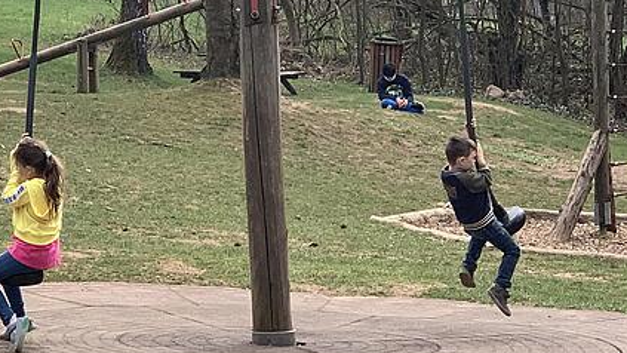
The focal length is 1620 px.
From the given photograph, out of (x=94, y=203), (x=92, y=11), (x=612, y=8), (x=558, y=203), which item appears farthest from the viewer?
(x=92, y=11)

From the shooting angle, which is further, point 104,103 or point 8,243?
point 104,103

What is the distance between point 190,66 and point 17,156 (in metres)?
25.9

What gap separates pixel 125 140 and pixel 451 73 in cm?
1513

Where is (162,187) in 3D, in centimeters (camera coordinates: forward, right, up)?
(1710, -159, -12)

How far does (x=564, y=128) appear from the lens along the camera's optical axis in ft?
89.8

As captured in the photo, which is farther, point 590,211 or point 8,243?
point 590,211

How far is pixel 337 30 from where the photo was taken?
1426 inches

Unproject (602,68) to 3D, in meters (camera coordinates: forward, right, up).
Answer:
(15.92, 2.80, 1.04)

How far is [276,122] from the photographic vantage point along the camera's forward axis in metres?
9.16

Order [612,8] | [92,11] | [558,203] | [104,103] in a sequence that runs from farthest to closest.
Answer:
[92,11] > [612,8] > [104,103] > [558,203]

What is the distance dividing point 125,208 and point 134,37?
48.9ft

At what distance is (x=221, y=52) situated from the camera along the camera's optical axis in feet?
82.8

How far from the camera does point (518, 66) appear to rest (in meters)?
33.4

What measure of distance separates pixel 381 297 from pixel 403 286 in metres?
0.54

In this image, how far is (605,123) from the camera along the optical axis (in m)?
16.0

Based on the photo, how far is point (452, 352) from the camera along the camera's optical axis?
9067 mm

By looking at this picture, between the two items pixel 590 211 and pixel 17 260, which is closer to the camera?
pixel 17 260

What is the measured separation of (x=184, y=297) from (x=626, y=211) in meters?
8.55

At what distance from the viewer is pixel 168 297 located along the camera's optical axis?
1111 centimetres

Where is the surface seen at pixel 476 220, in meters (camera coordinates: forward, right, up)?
(10.25, 1.02, -0.27)

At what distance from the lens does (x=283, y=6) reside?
1413 inches

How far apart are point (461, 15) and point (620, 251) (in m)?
6.84
